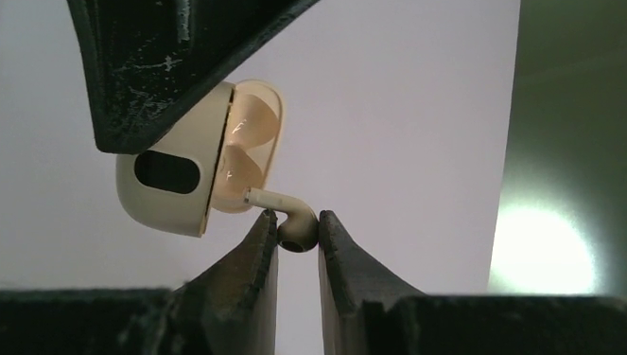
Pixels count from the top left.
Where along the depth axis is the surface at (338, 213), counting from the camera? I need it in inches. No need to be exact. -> The camera sees the surface at (338, 213) at a depth of 29 in.
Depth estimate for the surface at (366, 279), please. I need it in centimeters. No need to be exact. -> Measured from the camera, the surface at (366, 279) is 8 cm away.
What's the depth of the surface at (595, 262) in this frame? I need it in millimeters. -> From where the picture was taken, the surface at (595, 262) is about 1347 mm away.
